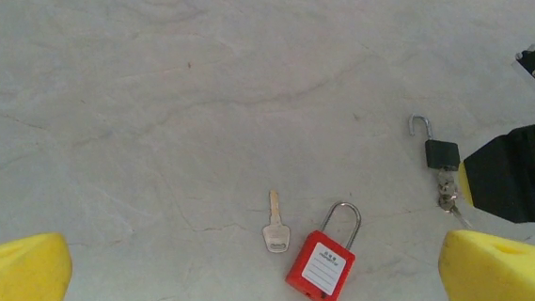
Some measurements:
(1) Is the end effector positioned to the right of the padlock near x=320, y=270?
Solution: No
(2) Looking from the silver shackle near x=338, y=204 in the image, is the padlock up or down?
Solution: Down
(3) left or right: which way must the thin metal key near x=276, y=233 be moved to line up with the gripper?
Solution: Left
(4) Quick check: is the gripper on the right side of the silver shackle?
Solution: No
